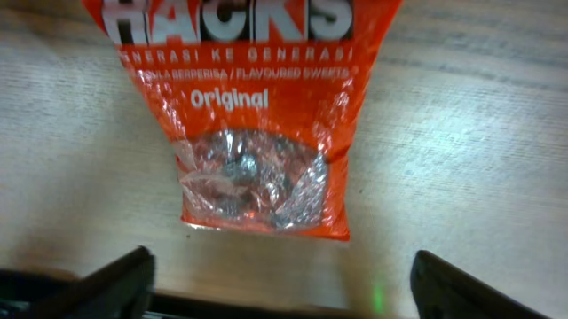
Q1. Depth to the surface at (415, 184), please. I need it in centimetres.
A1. Around 17.6 cm

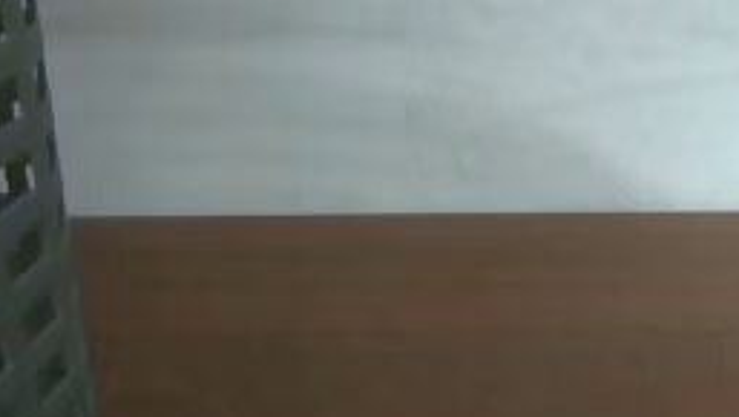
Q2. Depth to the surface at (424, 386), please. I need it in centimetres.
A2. Around 44.6 cm

